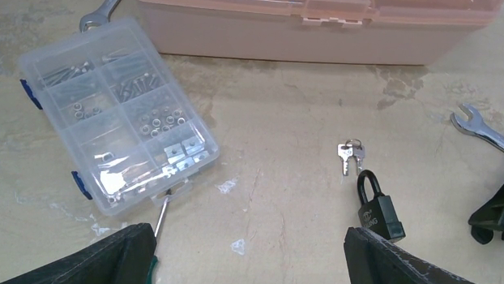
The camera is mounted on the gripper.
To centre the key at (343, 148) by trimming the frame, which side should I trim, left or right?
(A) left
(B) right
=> (A)
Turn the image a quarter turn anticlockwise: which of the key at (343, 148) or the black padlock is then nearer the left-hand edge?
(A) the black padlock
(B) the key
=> (B)
